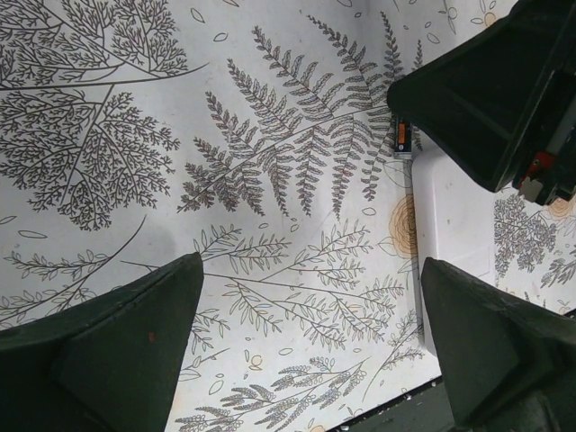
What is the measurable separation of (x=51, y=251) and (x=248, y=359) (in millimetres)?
104

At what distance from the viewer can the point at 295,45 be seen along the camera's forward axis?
186mm

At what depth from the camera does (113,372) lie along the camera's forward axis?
0.289 ft

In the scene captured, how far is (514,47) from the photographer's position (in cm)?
13.8

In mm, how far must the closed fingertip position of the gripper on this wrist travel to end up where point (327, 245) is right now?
63

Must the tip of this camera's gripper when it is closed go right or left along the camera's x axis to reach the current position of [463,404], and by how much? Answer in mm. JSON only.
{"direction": "right", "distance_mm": 40}

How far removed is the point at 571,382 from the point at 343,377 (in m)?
0.18

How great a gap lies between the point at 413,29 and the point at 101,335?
0.21 m

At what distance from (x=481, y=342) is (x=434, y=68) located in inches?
4.88

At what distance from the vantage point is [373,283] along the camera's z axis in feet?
0.74

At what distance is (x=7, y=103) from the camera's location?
14.9 cm

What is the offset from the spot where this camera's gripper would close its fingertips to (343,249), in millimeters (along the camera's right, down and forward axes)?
(21, -1, 66)

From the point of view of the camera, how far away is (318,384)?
0.729 feet

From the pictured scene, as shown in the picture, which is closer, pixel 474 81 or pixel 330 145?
pixel 474 81

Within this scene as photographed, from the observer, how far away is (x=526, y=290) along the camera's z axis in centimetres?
28.5

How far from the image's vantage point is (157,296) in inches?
4.38

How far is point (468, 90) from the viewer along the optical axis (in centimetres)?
15.9

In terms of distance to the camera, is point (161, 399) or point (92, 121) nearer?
point (161, 399)

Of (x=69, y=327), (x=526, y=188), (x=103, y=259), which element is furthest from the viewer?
(x=103, y=259)

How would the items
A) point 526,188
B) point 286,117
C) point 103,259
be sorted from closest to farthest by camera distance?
point 526,188, point 103,259, point 286,117

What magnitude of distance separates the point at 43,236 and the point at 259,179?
0.09 metres

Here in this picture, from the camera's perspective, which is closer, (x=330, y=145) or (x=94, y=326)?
(x=94, y=326)

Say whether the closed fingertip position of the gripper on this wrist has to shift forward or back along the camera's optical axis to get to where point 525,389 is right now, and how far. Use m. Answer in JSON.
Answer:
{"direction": "back", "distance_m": 0.075}

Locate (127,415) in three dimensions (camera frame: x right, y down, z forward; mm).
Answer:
(-38, 48, 95)

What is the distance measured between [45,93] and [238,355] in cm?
14.3

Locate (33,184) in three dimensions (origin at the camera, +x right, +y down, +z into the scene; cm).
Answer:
(-9.7, -1.2, 15.6)

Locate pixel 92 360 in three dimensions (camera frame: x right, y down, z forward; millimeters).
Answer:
(-39, 29, 80)
